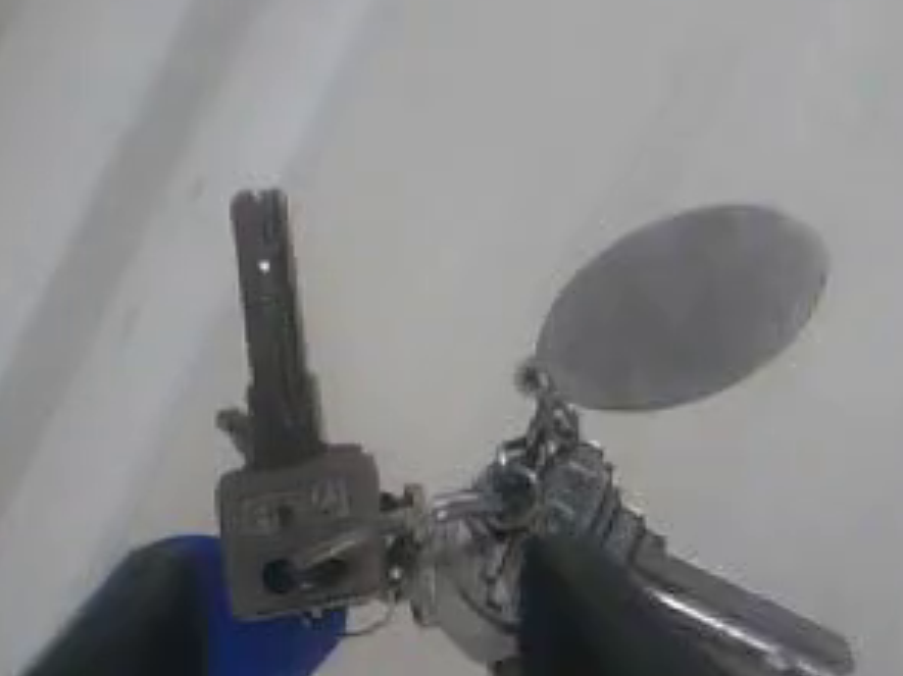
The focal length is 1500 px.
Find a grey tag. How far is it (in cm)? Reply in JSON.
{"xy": [684, 307], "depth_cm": 28.1}
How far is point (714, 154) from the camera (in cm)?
28.4
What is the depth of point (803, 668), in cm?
26.4
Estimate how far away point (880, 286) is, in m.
0.271
